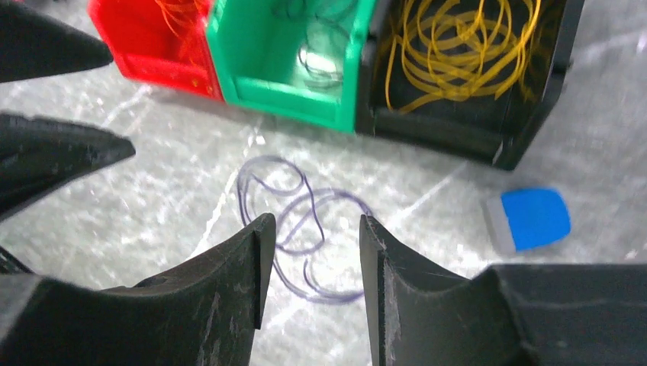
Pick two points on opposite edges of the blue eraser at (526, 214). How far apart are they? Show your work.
True size ≈ 4.2 cm
Edge pixels: (520, 190), (535, 247)
Apparent size = sqrt((535 - 520)^2 + (247 - 190)^2) = 59 px
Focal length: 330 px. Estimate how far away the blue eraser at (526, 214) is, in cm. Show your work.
Depth = focal length * true size / apparent size = 330 * 4.2 / 59 = 23.5 cm
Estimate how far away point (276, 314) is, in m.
0.303
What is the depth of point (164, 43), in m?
0.343
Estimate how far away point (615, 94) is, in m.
0.249
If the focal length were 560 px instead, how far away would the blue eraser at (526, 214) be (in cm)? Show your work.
Depth = focal length * true size / apparent size = 560 * 4.2 / 59 = 39.9 cm
